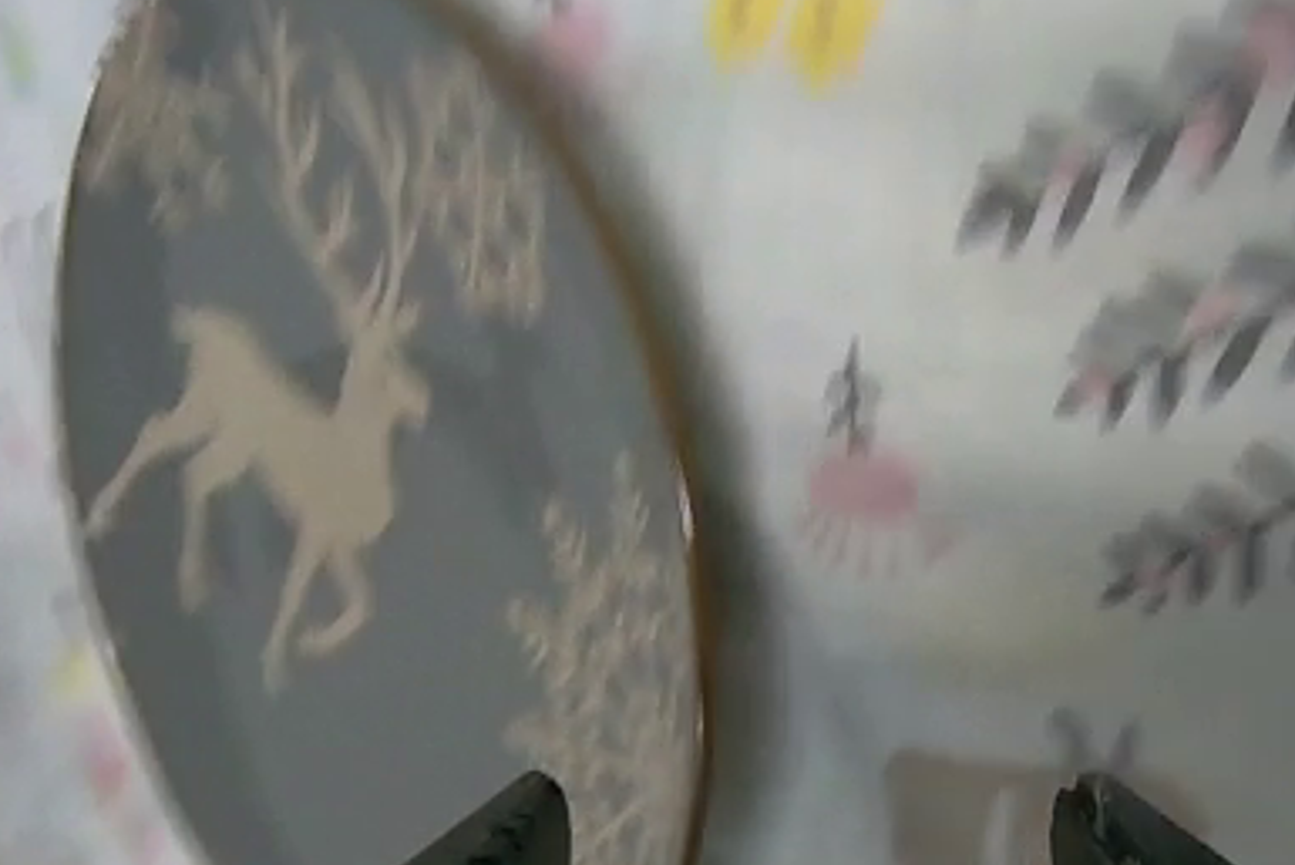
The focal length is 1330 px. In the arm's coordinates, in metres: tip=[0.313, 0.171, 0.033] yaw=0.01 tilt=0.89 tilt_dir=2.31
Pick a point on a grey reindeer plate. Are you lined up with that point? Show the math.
Grey reindeer plate: pixel (375, 466)
Spot straight below the gripper: (992, 717)
Error right in the image ~ -0.138 m
Error up in the image ~ 0.024 m
Image right, in the arm's axes = (cos(yaw), sin(yaw)) = (cos(0.01), sin(0.01)) = (1.000, 0.010)
Image up, in the arm's axes = (-sin(yaw), cos(yaw)) = (-0.010, 1.000)
Move = error right * image right + error up * image up = -0.138 * (1.000, 0.010) + 0.024 * (-0.010, 1.000) = (-0.138, 0.023) m
Target = tip + move = (0.313, 0.171) + (-0.138, 0.023) = (0.175, 0.194) m
Distance to move = sqrt((-0.138)**2 + 0.023**2) = 0.140 m
Lined up (within 0.02 m)? 0.140 >= 0.02, so no
